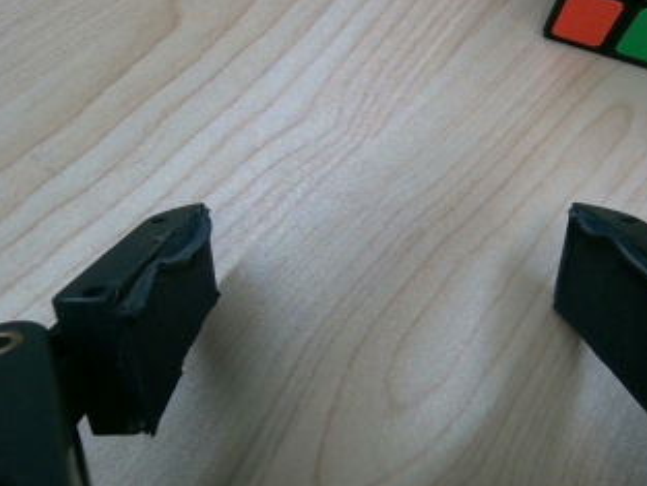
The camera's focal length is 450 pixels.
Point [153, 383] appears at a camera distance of 7.1 centimeters.
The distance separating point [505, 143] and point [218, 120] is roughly 7.7 centimeters.
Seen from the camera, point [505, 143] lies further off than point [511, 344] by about 2.1 centimeters.
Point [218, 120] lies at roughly 12.4 centimeters from the camera.
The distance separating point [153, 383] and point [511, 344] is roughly 7.1 centimeters.
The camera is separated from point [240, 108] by 12.5 centimeters.
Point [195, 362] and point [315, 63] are 8.8 centimeters apart.
